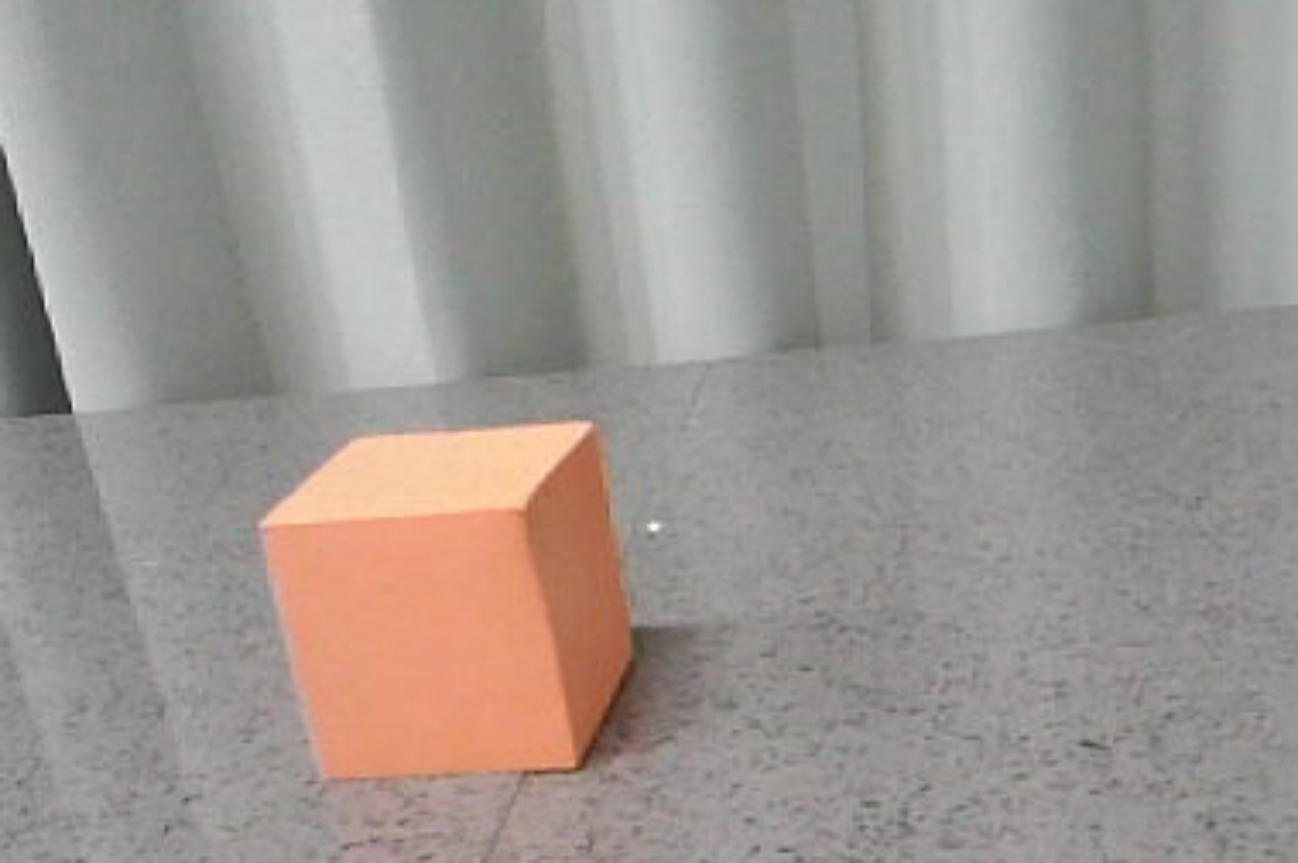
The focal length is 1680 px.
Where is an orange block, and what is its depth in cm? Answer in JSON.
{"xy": [446, 597], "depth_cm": 36.0}
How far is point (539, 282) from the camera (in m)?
0.722
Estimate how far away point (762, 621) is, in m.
0.436
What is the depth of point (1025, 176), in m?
0.667
